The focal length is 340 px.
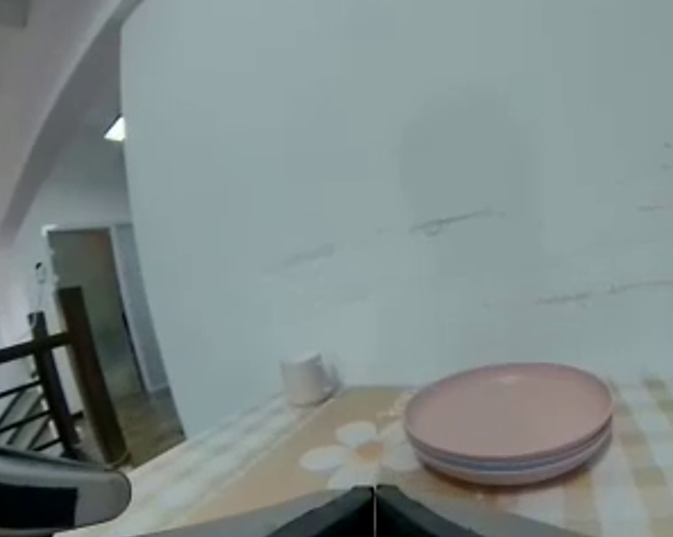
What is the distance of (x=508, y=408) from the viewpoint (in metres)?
0.407

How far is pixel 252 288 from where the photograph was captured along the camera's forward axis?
32.11 inches

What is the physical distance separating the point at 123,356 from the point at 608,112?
16.709 feet

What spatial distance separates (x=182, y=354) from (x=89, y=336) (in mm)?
1329

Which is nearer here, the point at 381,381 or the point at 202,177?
the point at 381,381

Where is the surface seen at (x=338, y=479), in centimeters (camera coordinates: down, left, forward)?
(24.5, 0.1, 35.3)

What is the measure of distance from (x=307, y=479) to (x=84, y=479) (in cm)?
30.3

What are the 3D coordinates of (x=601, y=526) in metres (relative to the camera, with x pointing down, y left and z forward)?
(0.199, -0.208, 0.175)

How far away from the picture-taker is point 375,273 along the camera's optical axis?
637mm

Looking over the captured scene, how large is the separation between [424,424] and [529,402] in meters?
0.155

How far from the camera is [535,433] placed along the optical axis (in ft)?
1.100

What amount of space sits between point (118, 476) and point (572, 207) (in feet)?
1.943

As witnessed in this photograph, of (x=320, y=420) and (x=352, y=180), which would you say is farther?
(x=352, y=180)

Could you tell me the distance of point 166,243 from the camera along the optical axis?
1.011 meters

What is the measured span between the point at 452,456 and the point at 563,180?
0.430 meters

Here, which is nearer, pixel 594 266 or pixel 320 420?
pixel 594 266

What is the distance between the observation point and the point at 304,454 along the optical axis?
1.416 feet

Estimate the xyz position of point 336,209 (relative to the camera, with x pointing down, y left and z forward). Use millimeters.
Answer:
(-116, 1, 674)

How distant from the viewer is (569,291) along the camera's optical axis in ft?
1.491

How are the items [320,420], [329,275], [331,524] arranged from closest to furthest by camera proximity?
[331,524] < [320,420] < [329,275]

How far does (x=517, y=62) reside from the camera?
473mm

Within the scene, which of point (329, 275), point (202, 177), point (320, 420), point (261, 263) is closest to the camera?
point (320, 420)

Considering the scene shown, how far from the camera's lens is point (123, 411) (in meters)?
3.547
